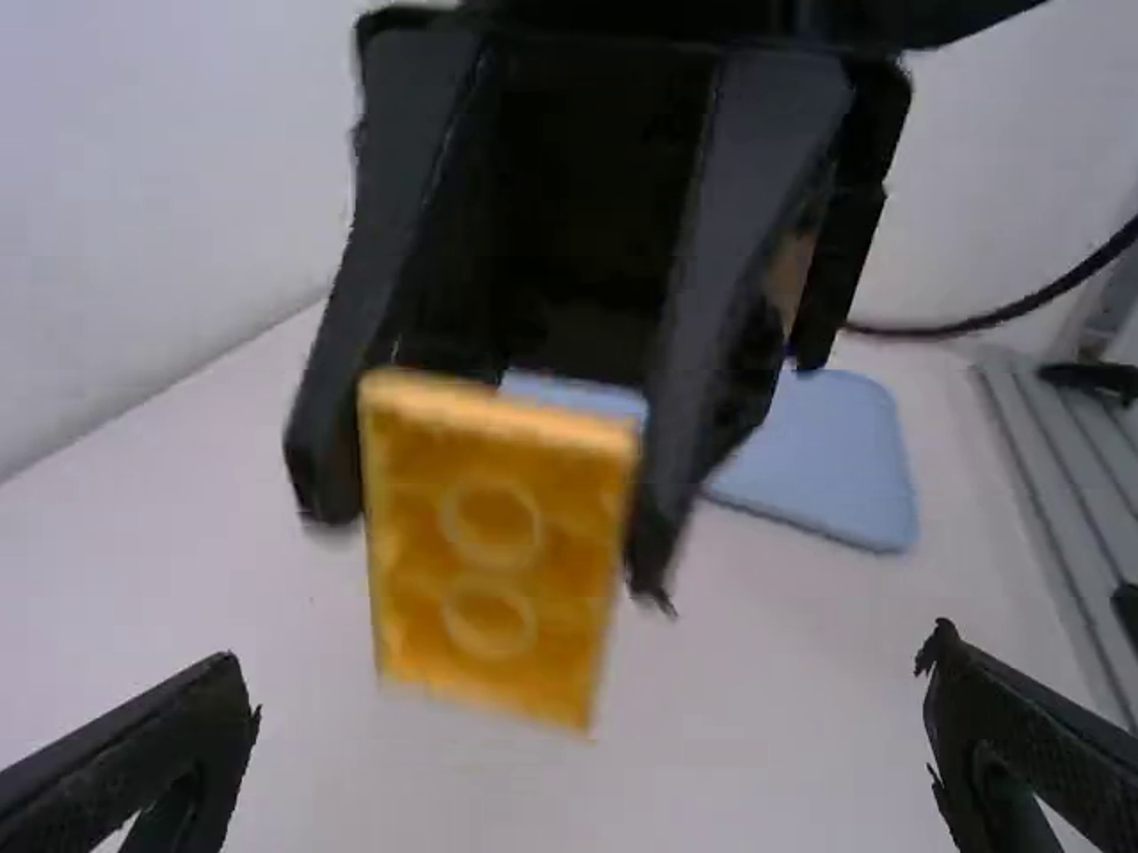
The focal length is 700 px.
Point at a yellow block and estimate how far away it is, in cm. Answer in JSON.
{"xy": [495, 560], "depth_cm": 7.6}
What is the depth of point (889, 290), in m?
0.805
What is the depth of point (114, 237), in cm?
47.8
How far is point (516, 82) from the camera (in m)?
0.115
